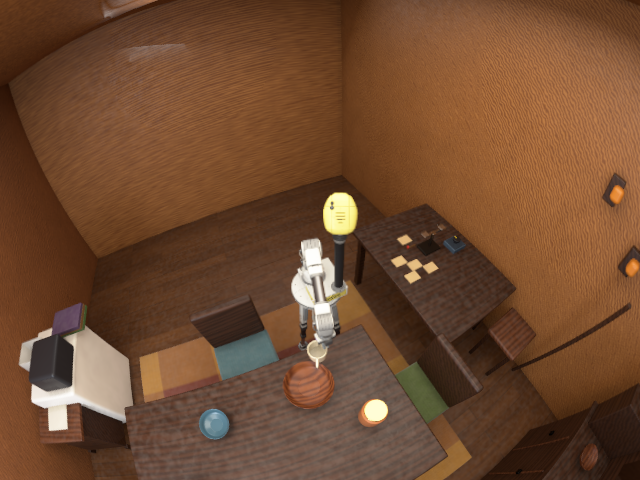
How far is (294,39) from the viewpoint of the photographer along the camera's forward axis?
2578mm

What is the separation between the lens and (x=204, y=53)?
2.265 metres

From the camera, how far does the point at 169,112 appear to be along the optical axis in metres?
2.523

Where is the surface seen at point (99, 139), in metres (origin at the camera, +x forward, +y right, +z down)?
(2.238, -2.638, -1.202)

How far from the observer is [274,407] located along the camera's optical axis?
1245mm

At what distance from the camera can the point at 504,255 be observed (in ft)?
6.123

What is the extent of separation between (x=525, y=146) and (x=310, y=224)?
262.8 centimetres

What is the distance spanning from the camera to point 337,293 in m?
1.553

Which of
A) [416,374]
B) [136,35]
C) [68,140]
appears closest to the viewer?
[416,374]

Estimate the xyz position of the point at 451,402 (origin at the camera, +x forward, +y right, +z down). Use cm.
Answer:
(135.5, 85.7, 105.8)

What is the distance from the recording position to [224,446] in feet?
3.490

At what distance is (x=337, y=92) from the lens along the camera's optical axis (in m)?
3.307

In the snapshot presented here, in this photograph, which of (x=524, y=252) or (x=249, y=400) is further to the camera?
(x=524, y=252)

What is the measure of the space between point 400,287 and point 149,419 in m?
1.925

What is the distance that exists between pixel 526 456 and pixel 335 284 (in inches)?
78.82

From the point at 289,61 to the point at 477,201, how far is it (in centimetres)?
266.6

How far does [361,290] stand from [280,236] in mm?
1250

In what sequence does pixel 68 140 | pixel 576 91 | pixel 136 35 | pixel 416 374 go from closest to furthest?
pixel 576 91 < pixel 416 374 < pixel 136 35 < pixel 68 140

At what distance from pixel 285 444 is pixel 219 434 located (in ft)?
1.204

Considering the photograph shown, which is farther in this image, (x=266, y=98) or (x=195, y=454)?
(x=266, y=98)

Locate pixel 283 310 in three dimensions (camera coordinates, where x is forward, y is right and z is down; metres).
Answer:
(2.534, -0.359, 0.694)

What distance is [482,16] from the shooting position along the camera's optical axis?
3.783ft

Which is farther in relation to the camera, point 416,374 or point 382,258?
point 382,258
